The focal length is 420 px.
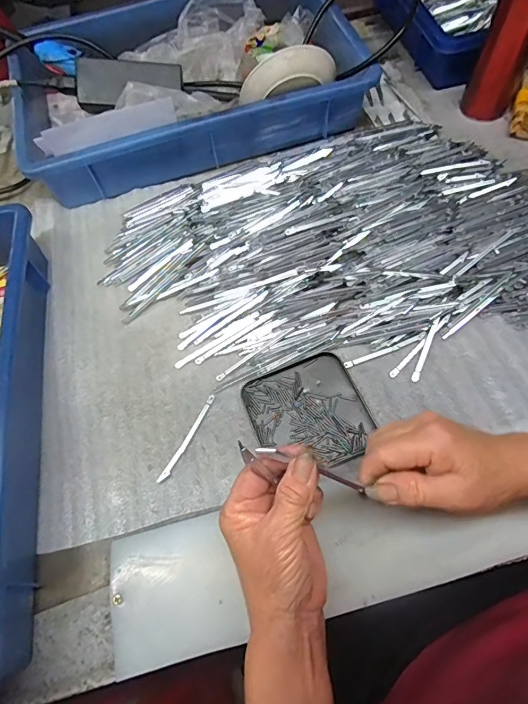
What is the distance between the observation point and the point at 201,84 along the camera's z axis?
54.4 cm

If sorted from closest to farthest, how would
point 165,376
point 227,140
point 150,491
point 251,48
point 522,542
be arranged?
point 522,542
point 150,491
point 165,376
point 227,140
point 251,48

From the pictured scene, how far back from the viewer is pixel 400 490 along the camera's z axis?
0.882ft

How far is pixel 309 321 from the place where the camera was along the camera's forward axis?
419mm

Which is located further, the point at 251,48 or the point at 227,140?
the point at 251,48

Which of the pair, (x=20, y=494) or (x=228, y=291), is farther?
(x=228, y=291)

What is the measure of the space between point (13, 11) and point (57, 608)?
230.2cm

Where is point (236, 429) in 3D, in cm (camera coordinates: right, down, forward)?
(-2.6, 7.1, 38.1)

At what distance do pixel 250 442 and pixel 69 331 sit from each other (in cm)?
22.5

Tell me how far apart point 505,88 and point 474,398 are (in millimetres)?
408

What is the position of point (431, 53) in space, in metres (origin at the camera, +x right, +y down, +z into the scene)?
(0.216, -0.385, 0.537)

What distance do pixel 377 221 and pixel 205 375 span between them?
23.7 cm

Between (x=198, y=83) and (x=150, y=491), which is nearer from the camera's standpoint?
(x=150, y=491)

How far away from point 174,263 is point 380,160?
0.262 metres

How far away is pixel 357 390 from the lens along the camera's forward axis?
38.4 centimetres

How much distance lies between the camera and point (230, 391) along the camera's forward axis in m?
0.398

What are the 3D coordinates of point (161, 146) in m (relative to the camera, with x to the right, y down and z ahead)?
(-0.121, -0.242, 0.490)

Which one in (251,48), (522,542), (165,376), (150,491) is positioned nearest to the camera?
(522,542)

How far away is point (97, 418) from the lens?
1.258 feet

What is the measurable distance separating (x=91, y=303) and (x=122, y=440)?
16.6 cm

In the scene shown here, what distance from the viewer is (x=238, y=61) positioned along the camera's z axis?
539 millimetres

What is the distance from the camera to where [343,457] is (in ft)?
1.174

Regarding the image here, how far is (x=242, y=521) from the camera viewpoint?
264mm
